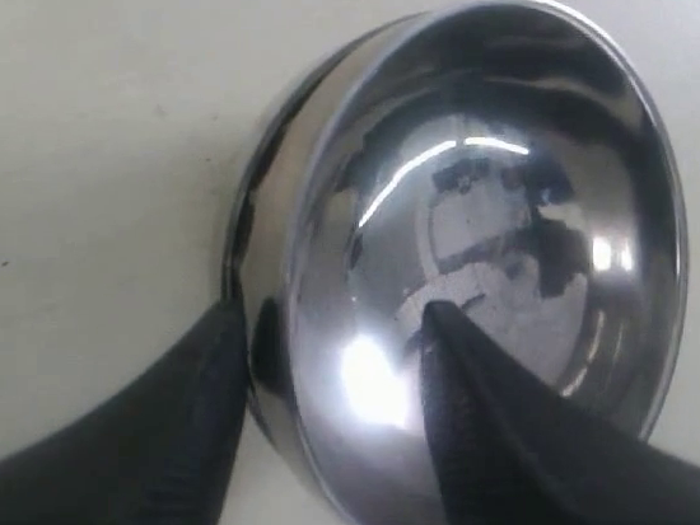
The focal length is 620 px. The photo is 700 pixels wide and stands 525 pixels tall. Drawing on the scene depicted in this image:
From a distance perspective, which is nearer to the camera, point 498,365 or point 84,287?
point 498,365

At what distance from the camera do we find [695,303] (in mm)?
291

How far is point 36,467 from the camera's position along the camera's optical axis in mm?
71

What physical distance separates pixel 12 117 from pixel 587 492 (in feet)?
0.606

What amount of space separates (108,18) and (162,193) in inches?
2.23

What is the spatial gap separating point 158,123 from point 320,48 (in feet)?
0.203

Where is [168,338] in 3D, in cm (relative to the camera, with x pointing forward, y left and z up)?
(20.9, 6.0, -2.5)

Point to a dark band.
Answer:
[246,223]

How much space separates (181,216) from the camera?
0.674 feet

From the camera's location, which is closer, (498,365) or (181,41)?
(498,365)

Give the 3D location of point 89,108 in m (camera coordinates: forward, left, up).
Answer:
(0.192, 0.081, 0.048)

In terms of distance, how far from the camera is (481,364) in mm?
99

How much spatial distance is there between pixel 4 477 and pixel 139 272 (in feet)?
0.459

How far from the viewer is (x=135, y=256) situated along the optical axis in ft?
0.662

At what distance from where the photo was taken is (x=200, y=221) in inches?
8.19

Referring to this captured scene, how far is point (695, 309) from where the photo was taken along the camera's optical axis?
0.292m

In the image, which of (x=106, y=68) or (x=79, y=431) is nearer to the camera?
(x=79, y=431)

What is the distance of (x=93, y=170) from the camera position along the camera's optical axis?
195mm
